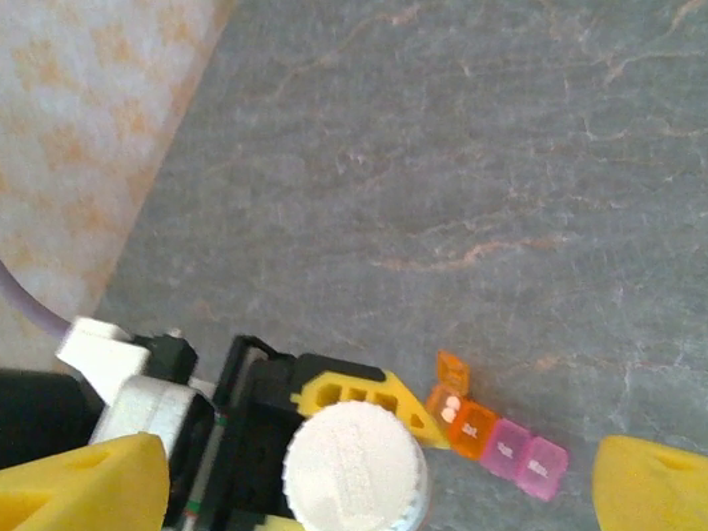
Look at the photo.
(1) Estimate the distance between the camera and the spot at pixel x=93, y=348. [centimeters]
Solution: 18
(2) Relative to the camera, is the spot at pixel x=556, y=68 nearer than the spot at pixel x=222, y=27? Reply YES or NO.
Solution: YES
(3) I need to know: is the spot at pixel x=194, y=229 nearer the camera than the spot at pixel x=111, y=419 is? Reply YES or NO.
Solution: NO
